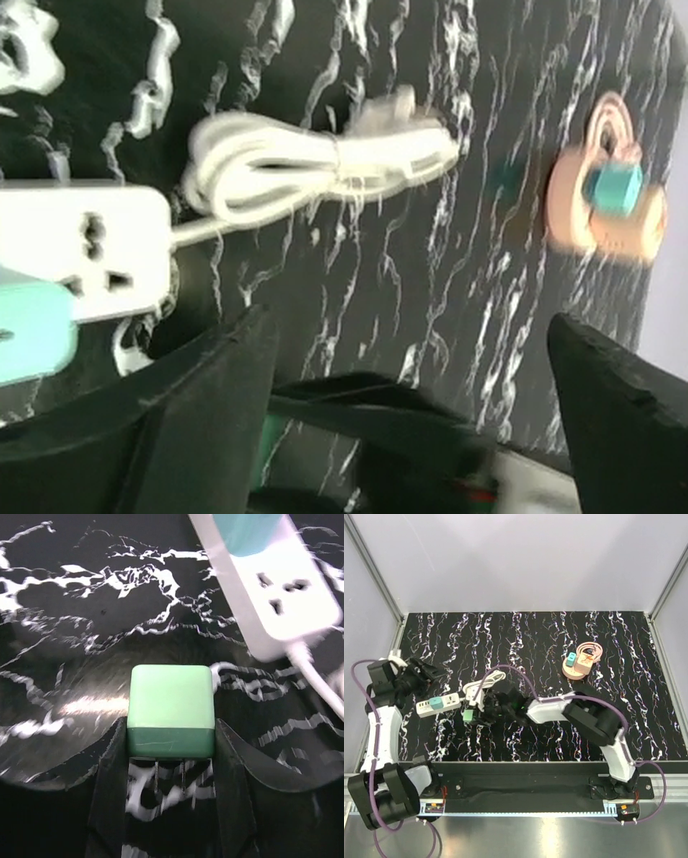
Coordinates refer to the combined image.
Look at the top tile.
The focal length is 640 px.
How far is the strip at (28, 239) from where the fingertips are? About 15cm from the strip at (28, 239).
